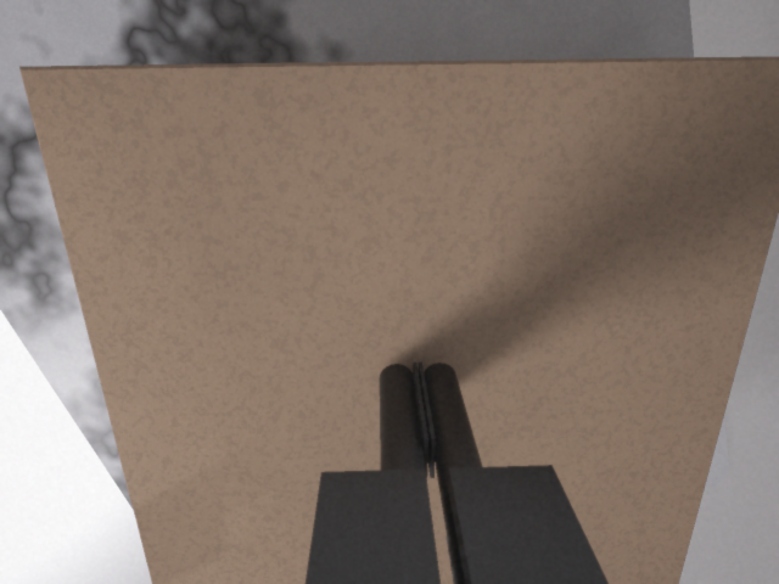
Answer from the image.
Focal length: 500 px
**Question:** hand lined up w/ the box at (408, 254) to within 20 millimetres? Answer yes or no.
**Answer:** no

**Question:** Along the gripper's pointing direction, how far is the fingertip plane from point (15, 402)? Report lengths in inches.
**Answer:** 2.9 inches

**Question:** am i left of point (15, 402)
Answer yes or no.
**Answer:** no

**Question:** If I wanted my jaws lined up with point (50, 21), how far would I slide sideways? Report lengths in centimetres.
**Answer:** left: 12.1 centimetres

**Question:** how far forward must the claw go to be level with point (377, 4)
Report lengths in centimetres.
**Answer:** 7.4 centimetres

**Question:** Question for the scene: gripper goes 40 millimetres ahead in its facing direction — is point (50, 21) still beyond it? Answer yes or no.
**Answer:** yes

